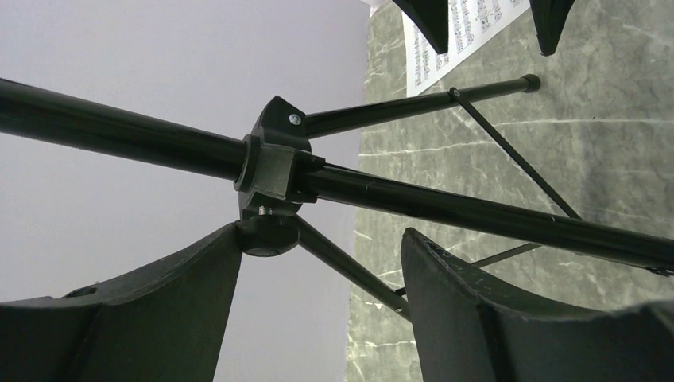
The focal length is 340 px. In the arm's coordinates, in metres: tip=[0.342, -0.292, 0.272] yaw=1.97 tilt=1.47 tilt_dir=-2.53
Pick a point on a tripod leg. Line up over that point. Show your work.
Tripod leg: at (331, 122)
Where the gripper would land: (322, 233)
Error right in the picture ≈ -0.009 m (as if seen from straight overhead; perspective puts the point's pixel right of the landing spot)
Error up in the picture ≈ 0.068 m
Picture right, in the arm's axes = (cos(yaw), sin(yaw)) = (cos(1.97), sin(1.97)) = (-0.389, 0.921)
Picture up, in the arm's axes = (-sin(yaw), cos(yaw)) = (-0.921, -0.389)
Move = error right × picture right + error up × picture up = -0.009 × (-0.389, 0.921) + 0.068 × (-0.921, -0.389) = (-0.059, -0.035) m
Target = tip + move = (0.342, -0.292) + (-0.059, -0.035) = (0.283, -0.327) m
Length of the move = √((-0.059)² + (-0.035)²) = 0.069 m
Already lined up (within 0.02 m)? 0.069 ≥ 0.02, so no
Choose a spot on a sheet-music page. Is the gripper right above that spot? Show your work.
Sheet-music page: at (481, 17)
Where the gripper would land: (322, 233)
Error right in the picture ≈ -0.059 m (as if seen from straight overhead; perspective puts the point's pixel right of the landing spot)
Error up in the picture ≈ 0.356 m
Picture right, in the arm's axes = (cos(yaw), sin(yaw)) = (cos(1.97), sin(1.97)) = (-0.389, 0.921)
Picture up, in the arm's axes = (-sin(yaw), cos(yaw)) = (-0.921, -0.389)
Move = error right × picture right + error up × picture up = -0.059 × (-0.389, 0.921) + 0.356 × (-0.921, -0.389) = (-0.305, -0.193) m
Target = tip + move = (0.342, -0.292) + (-0.305, -0.193) = (0.037, -0.485) m
Length of the move = √((-0.305)² + (-0.193)²) = 0.361 m
Lined up (within 0.02 m)? 0.361 ≥ 0.02, so no
